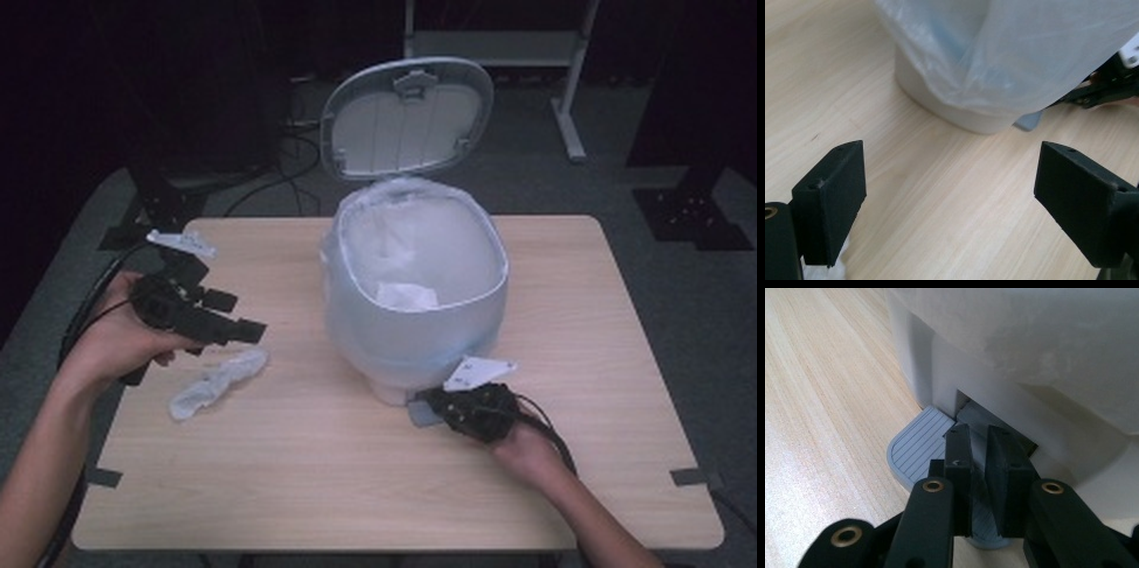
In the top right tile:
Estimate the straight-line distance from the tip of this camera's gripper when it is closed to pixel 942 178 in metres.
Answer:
0.189

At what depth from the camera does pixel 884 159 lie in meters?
0.289

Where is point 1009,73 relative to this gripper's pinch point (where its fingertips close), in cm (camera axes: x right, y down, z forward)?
(4.1, -5.5, 6.9)

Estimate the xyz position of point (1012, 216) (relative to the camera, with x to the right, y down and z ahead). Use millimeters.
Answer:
(70, 90, 305)

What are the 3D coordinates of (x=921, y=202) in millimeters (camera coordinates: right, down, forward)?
(-35, 70, 281)

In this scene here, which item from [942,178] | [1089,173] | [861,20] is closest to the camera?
[1089,173]

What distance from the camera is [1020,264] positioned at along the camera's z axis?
0.285 m

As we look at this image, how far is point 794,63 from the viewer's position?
305 millimetres

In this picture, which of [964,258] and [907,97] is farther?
[907,97]

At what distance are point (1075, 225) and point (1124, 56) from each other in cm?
24.3

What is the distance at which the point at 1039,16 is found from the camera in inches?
5.87

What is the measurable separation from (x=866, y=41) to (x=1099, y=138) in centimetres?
36.5

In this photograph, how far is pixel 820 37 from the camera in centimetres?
33.0

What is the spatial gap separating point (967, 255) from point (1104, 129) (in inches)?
11.05

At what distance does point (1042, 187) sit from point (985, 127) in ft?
0.726

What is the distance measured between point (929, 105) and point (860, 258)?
0.187 metres

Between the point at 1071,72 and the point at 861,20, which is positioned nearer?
the point at 1071,72

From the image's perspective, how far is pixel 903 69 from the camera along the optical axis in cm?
29.7

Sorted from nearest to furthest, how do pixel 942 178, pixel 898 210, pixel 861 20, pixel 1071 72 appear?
pixel 1071 72
pixel 898 210
pixel 942 178
pixel 861 20

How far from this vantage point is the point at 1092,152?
1.233 ft

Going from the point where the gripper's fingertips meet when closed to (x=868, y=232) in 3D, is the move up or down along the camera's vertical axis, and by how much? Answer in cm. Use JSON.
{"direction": "down", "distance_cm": 8.8}

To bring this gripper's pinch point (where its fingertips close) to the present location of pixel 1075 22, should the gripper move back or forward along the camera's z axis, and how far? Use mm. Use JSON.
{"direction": "forward", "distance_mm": 38}

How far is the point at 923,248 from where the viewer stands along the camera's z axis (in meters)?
0.263

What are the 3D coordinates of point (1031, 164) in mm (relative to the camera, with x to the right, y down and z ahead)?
(102, 31, 341)

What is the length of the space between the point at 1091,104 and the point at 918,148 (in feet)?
0.724

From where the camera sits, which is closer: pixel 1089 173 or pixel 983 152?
pixel 1089 173

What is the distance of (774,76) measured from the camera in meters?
0.291
